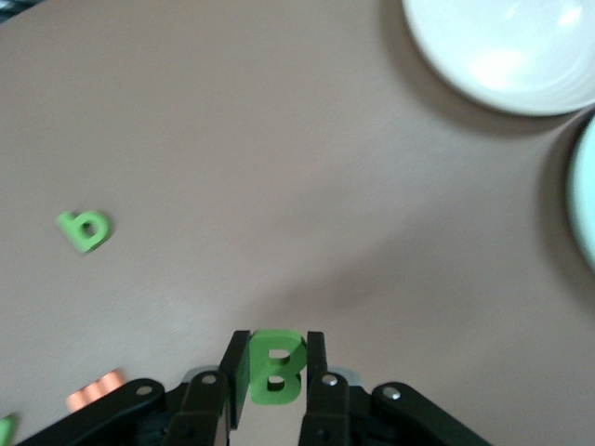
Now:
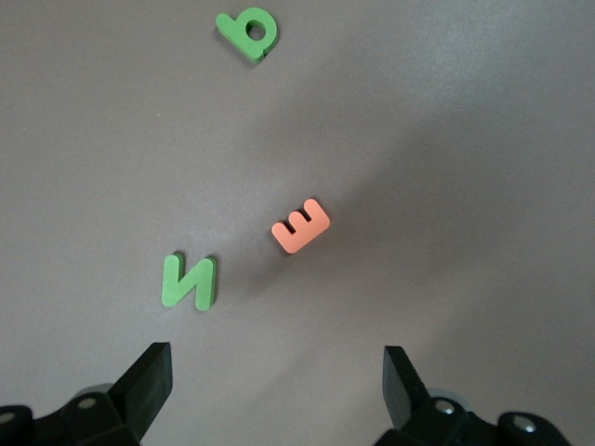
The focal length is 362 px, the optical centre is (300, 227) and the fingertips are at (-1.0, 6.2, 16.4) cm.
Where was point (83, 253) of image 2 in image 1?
out of view
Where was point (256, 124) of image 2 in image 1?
[75, 303]
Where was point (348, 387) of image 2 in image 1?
out of view
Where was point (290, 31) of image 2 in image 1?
[121, 231]
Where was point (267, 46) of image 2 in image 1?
[96, 243]
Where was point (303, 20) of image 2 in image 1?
[133, 224]
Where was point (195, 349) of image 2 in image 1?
out of view
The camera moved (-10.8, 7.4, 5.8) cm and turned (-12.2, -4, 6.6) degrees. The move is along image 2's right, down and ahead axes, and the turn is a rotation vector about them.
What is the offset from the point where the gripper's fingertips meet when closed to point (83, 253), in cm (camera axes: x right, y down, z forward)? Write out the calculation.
Same point in image 1: out of view, so can't triangulate
Depth ≈ 22.0 cm
Right of the camera ≈ -13.4 cm
Down from the camera ≈ 1.6 cm
Offset = (right, down, depth) - fingertips = (-13.4, 1.6, 22.0) - (-1.0, 6.2, 16.4) = (-12.4, -4.6, 5.6) cm
Between the fingers? no
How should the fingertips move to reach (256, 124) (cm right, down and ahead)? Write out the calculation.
Same point in image 1: (75, 303)
Lens distortion: small
Corrected for the turn = (75, 303) rotated by (12.2, 4, -6.6) degrees = (119, 246)
Disparity in x = 119 - 256 = -137 px
Pixels from centre = 119 - 300 = -181 px
Depth = (focal length × move right - pixels from centre × move ahead) / disparity = (362 × (-10.8) - (-181) × 5.8) / (-137) = (-3909.6 - (-1049.8)) / (-137) = -2859.8 / (-137) = 20.9 cm
Right of the camera = (x - centre x) × depth / focal length = (256 - 300) × 20.9 / 362 = -2.5 cm
Down from the camera = (y - centre y) × depth / focal length = (124 - 227) × 20.9 / 362 = -5.9 cm
Offset = (right, down, depth) - fingertips = (-2.5, -5.9, 20.9) - (-1.0, 6.2, 16.4) = (-1.5, -12.1, 4.5) cm
Between the fingers? no
